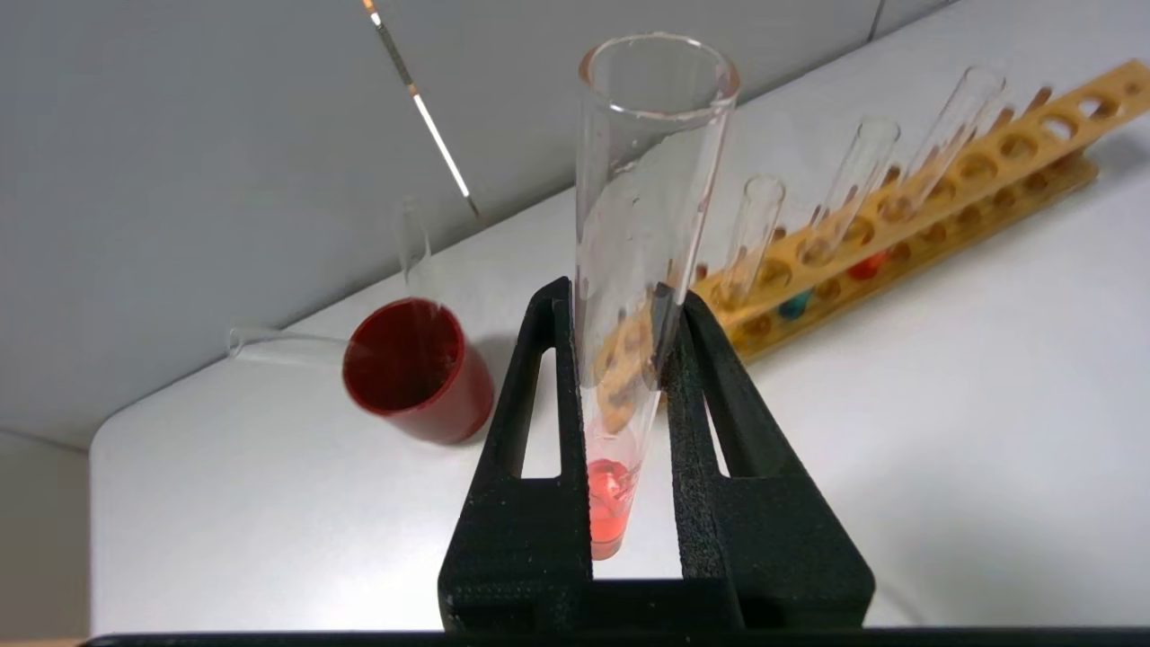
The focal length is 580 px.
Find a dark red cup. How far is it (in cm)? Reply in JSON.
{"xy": [417, 378], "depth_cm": 41.7}
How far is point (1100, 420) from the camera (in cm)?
35.9
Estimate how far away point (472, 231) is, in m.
0.521
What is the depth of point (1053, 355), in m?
0.381
